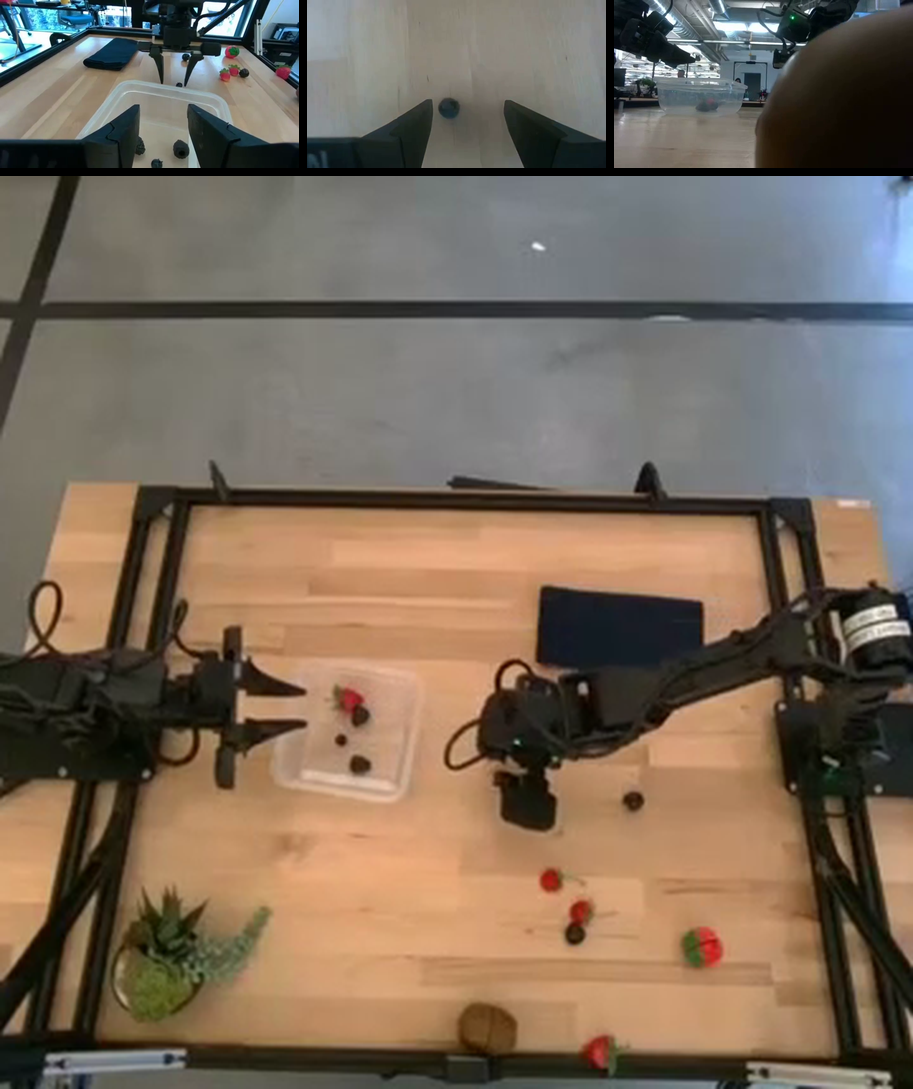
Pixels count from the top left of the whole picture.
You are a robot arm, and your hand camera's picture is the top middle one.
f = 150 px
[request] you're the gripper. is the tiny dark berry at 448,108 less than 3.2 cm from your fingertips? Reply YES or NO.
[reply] YES.
